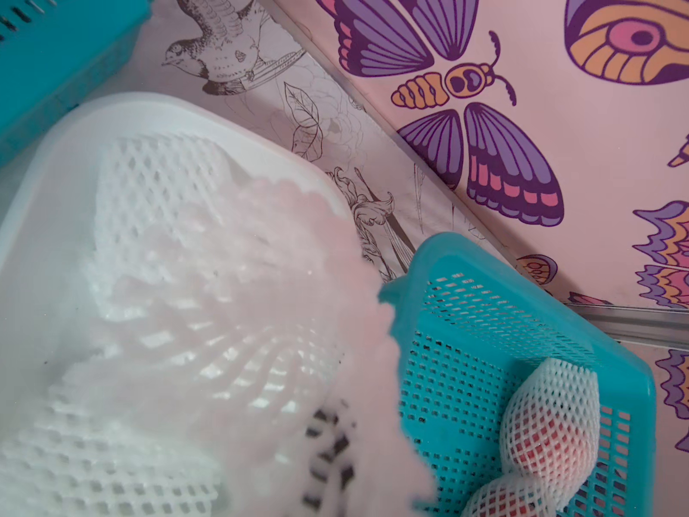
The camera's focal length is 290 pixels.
what's the real distance the spot at [597, 170] to the spot at [606, 446]
[A] 40.1 centimeters
[B] 18.4 centimeters
[C] 27.2 centimeters
[D] 12.5 centimeters
Answer:
C
Measured from the camera, is the spot at [606, 446] farther than the spot at [500, 102]?
[A] No
[B] Yes
Answer:
B
how far is the spot at [434, 372] from the spot at [583, 236] in real life
[A] 22.1 centimeters
[B] 88.9 centimeters
[C] 55.9 centimeters
[D] 35.1 centimeters
Answer:
A
Which is the far one, the spot at [583, 236] or the spot at [597, 170]?
[A] the spot at [597, 170]
[B] the spot at [583, 236]
Answer:
B
